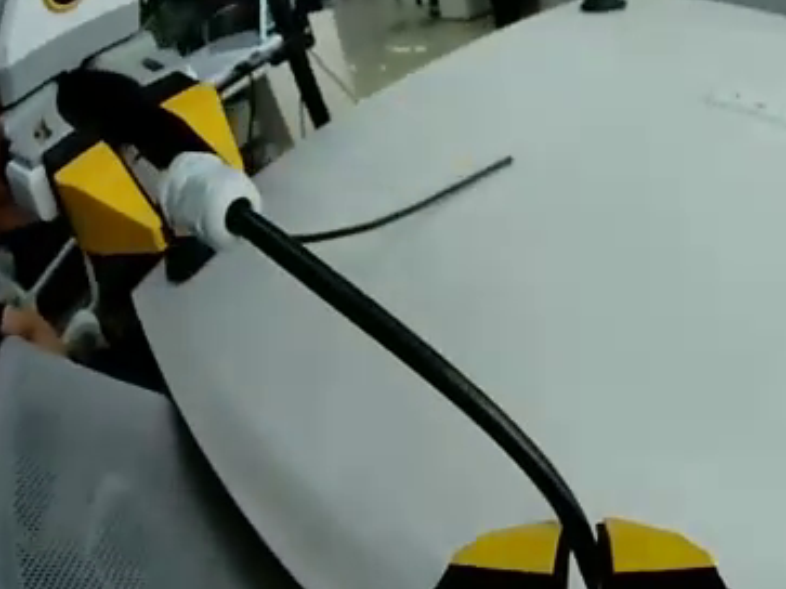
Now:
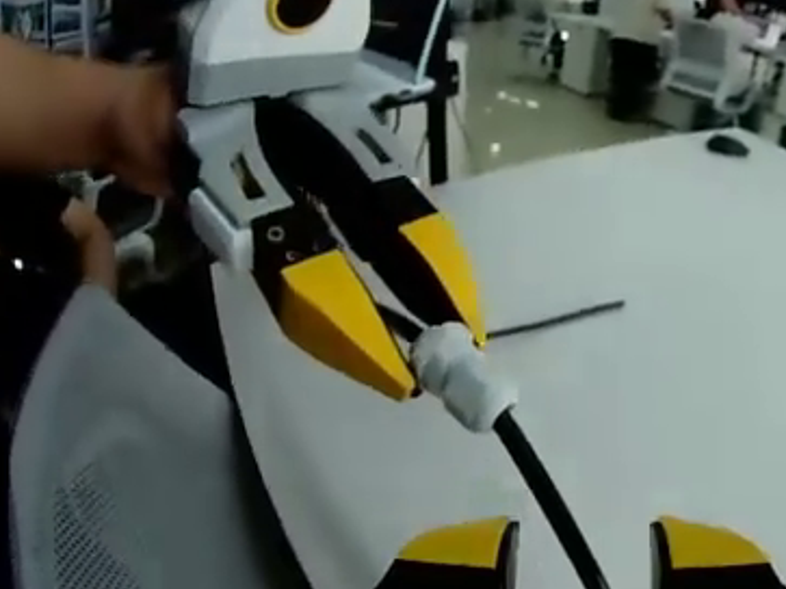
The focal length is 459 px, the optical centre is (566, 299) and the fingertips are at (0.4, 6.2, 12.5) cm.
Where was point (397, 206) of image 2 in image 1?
[162, 93]
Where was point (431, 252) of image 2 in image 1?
[189, 113]
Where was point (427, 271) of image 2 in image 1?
[184, 128]
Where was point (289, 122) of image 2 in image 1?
[80, 79]
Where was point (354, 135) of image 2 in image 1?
[138, 65]
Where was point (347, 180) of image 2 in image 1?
[126, 88]
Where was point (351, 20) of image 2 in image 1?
out of view
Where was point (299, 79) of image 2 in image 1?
[87, 44]
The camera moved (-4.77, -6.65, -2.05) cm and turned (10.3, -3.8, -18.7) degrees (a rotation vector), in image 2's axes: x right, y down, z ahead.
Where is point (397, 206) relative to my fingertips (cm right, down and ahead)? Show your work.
Match in image 1: (162, 93)
Lens distortion: too large to triangulate
Depth by eye: about 14.0 cm
Right of the camera: about -5.5 cm
Down from the camera: about -3.0 cm
From the fingertips = (right, down, depth) - fingertips = (-5.5, -3.0, 14.0) - (0.4, 6.2, 12.5) = (-5.9, -9.2, 1.5) cm
Is that point where the fingertips would close? no
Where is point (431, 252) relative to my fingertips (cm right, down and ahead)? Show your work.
Match in image 1: (189, 113)
Lens distortion: too large to triangulate
Depth by eye: about 13.8 cm
Right of the camera: about -4.2 cm
Down from the camera: about -1.5 cm
From the fingertips = (right, down, depth) - fingertips = (-4.2, -1.5, 13.8) - (0.4, 6.2, 12.5) = (-4.6, -7.7, 1.3) cm
Is that point where the fingertips would close? no
